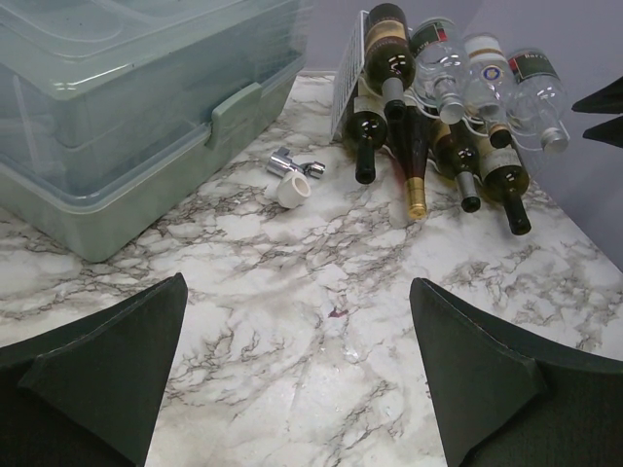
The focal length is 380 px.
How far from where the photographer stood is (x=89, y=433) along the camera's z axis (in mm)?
86

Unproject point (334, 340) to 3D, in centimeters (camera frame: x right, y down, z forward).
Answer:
(2.2, 11.6, 43.5)

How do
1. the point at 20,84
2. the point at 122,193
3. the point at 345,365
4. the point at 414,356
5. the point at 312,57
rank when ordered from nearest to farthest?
1. the point at 20,84
2. the point at 122,193
3. the point at 345,365
4. the point at 414,356
5. the point at 312,57

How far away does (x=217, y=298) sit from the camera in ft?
1.383

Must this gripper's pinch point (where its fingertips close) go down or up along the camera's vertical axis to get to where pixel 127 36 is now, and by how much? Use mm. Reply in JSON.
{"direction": "up", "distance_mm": 180}

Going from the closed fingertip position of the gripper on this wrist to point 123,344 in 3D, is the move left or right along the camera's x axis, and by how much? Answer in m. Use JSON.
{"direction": "left", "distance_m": 0.044}

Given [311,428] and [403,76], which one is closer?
[311,428]

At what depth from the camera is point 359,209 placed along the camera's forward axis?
0.579 meters

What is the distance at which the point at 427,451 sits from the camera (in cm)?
39.1

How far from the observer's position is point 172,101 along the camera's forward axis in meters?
0.351

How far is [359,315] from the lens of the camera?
464 millimetres

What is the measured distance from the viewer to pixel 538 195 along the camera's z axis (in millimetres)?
772

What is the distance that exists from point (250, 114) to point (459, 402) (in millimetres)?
432

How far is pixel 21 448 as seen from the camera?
2.71 inches

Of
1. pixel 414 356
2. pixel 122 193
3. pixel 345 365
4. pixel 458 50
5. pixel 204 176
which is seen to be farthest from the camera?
pixel 458 50

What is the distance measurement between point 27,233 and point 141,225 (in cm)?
11.4

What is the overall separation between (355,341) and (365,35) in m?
0.473

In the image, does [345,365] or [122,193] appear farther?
[345,365]

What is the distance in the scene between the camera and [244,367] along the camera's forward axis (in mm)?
386

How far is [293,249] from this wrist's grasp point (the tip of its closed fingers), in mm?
346

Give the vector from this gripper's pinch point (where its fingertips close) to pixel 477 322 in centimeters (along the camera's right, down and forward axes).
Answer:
(4.8, 0.3, -5.2)

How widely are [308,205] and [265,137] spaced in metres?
0.148

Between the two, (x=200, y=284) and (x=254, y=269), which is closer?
(x=200, y=284)

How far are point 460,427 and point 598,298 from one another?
2.251 ft

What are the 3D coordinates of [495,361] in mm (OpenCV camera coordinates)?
(39, 26, 81)

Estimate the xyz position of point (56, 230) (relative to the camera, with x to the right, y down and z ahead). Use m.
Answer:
(-0.250, -0.008, 0.366)

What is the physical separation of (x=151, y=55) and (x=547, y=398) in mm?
342
